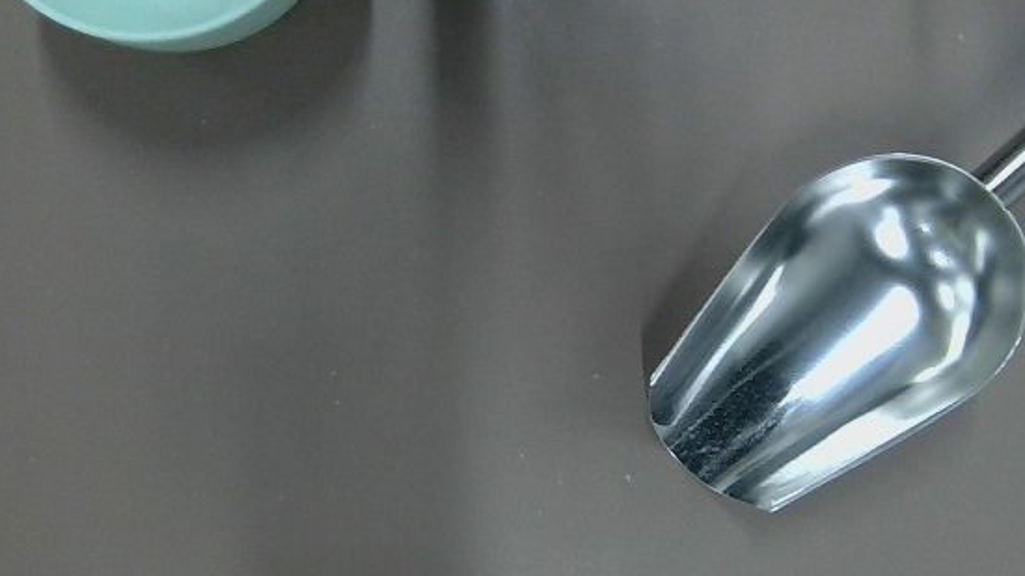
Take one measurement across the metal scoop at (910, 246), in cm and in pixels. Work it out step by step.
True span ~ 9.4 cm
Opposite edges: (862, 161), (987, 382)
Span in pixels = sqrt((987 - 862)**2 + (382 - 161)**2) = 254 px
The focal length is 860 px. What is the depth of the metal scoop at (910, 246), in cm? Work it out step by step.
Depth = focal length * true span / span in pixels = 860 * 9.4 / 254 = 31.8 cm
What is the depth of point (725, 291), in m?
0.327
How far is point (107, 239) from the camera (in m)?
0.347
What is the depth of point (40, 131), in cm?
34.8
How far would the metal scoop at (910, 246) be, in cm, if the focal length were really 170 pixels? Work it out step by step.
Depth = focal length * true span / span in pixels = 170 * 9.4 / 254 = 6.3 cm
